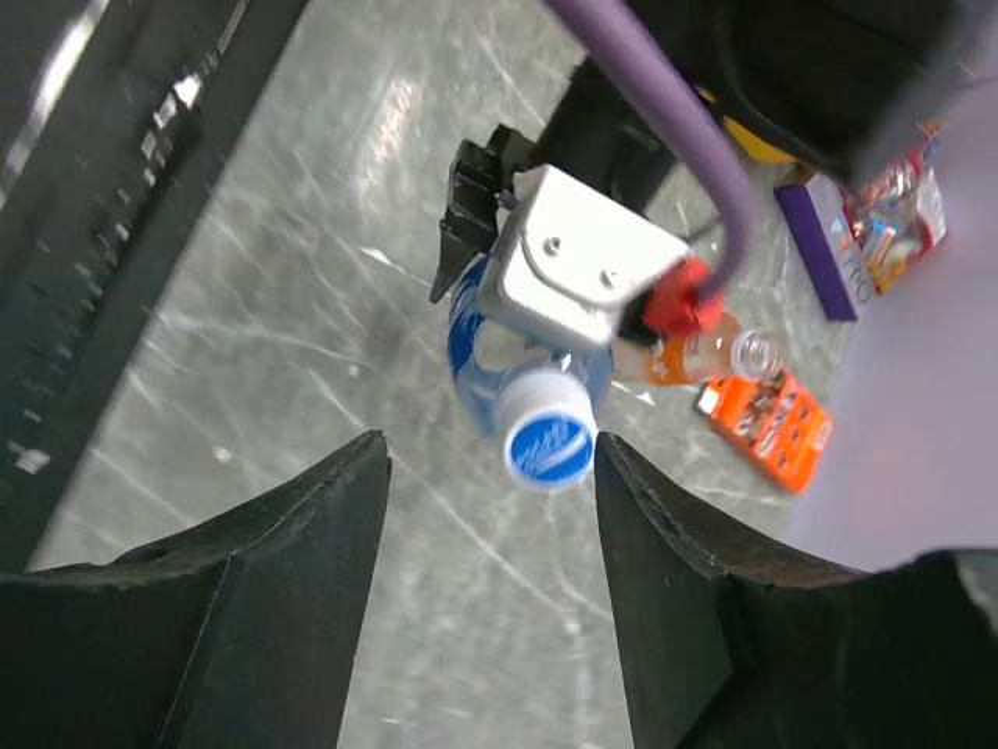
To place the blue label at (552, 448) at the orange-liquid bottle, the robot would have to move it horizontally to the right in the image.
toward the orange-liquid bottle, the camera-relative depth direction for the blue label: farther
